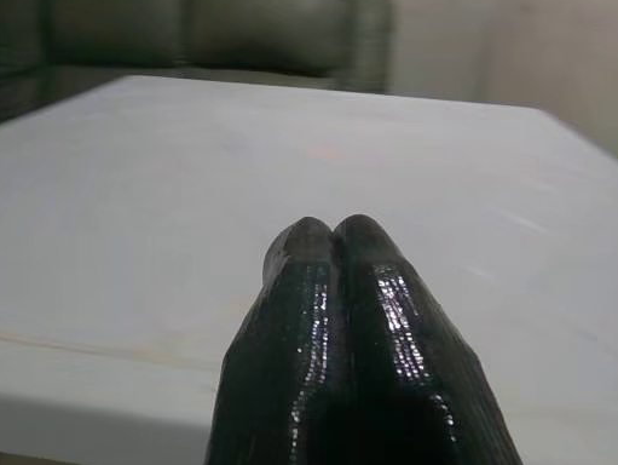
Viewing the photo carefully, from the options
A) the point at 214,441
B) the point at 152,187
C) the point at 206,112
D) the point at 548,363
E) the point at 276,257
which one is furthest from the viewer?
the point at 206,112

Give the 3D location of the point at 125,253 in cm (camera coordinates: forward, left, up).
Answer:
(31.1, 12.0, -1.4)

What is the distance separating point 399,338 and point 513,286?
27.7cm

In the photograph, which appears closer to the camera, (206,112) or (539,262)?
(539,262)

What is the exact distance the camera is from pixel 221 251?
0.326m

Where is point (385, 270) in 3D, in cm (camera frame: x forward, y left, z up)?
(7.2, -1.1, -0.6)

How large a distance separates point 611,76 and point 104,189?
3.223ft

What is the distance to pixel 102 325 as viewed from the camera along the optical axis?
24.7 centimetres

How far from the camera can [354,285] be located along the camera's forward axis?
7.2cm

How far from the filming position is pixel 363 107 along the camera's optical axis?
0.864 meters

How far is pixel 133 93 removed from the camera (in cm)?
84.0

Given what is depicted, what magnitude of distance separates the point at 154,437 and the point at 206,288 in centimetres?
10.1

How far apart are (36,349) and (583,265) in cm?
34.4

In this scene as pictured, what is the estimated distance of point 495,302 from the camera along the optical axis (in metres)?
0.296

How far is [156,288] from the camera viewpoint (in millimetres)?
280

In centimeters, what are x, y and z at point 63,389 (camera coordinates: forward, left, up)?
(20.9, 10.7, -6.8)

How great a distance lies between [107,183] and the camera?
1.349 feet

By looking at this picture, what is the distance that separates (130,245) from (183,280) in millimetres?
57

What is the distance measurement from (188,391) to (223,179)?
0.840 ft

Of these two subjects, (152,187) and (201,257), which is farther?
(152,187)

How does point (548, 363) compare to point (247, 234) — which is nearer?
point (548, 363)

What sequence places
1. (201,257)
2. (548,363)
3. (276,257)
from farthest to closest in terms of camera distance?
(201,257) → (548,363) → (276,257)

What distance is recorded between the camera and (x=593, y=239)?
0.388 metres
